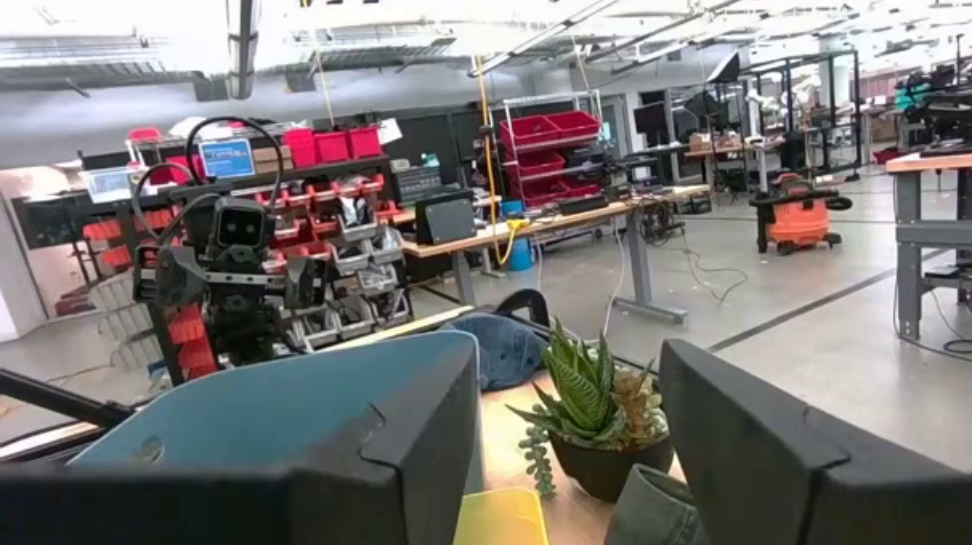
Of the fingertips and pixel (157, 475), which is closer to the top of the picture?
the fingertips
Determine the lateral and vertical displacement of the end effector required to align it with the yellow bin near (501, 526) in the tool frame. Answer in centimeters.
left by 1.9 centimetres, down by 20.0 centimetres
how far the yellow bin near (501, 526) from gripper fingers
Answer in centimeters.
24.7 centimetres
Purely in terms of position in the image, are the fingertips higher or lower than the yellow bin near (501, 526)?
higher
